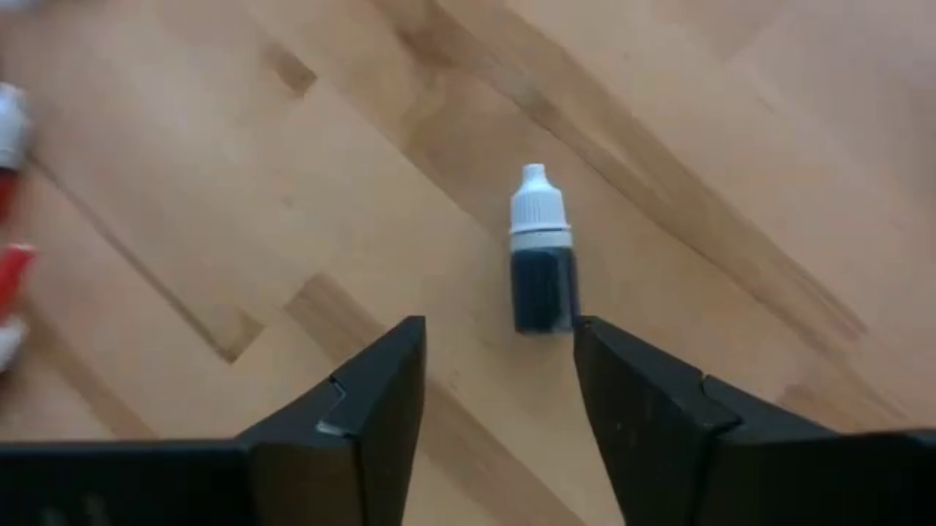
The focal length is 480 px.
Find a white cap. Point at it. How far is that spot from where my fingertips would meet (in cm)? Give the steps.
Where the fingertips would meet: pixel (513, 343), depth ≈ 10.9 cm
White cap: pixel (538, 208), depth ≈ 13.6 cm
Ahead = object depth - fingertip depth = 13.6 - 10.9 = 2.7 cm
Right of the fingertips ≈ 1.0 cm
Down from the fingertips ≈ -3.4 cm
Total distance = √(ahead² + right² + down²) = √(2.7² + 1.0² + (-3.4)²) = 4.5 cm
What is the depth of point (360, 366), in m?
0.079
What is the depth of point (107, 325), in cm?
15.6
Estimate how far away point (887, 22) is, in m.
0.145
